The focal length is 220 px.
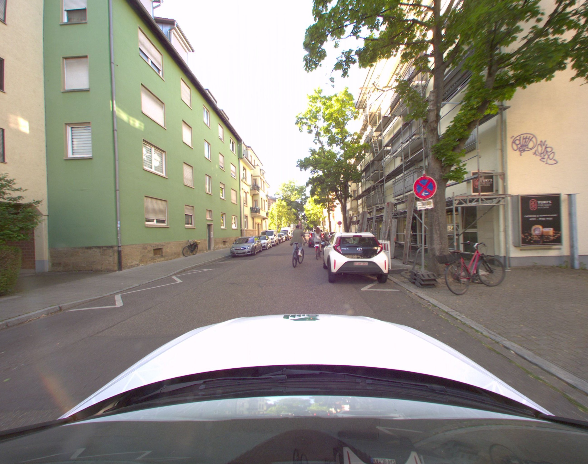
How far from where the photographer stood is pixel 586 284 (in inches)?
191

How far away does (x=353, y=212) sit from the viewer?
1227 inches

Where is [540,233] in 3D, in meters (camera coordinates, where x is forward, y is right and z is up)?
(6.82, 7.52, -0.07)

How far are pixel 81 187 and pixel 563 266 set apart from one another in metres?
18.5

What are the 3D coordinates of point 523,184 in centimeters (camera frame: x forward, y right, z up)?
(712, 730, 148)

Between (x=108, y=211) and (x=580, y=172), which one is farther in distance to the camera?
(x=108, y=211)

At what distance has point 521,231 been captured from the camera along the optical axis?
686 cm

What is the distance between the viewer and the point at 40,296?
6.13 meters

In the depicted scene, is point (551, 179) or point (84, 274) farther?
point (84, 274)

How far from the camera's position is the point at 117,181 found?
9795 millimetres

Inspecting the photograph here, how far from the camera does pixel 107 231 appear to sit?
31.8 feet

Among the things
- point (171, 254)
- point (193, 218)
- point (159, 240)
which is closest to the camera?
point (159, 240)

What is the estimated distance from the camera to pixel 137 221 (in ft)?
36.0

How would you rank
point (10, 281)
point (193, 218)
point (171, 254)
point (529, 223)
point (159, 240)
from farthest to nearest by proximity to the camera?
point (193, 218)
point (171, 254)
point (159, 240)
point (529, 223)
point (10, 281)

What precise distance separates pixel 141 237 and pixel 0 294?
521 centimetres

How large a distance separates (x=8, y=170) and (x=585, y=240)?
2059cm

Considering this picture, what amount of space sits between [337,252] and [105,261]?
10.2 metres

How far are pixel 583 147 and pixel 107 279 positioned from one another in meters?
16.9

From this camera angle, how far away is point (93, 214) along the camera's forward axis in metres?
9.71

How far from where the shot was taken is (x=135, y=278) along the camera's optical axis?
8.51 meters

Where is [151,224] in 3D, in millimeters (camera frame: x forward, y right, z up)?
(12130, -8093, 361)

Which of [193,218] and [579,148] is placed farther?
[193,218]

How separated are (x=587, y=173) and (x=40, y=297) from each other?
54.7 ft
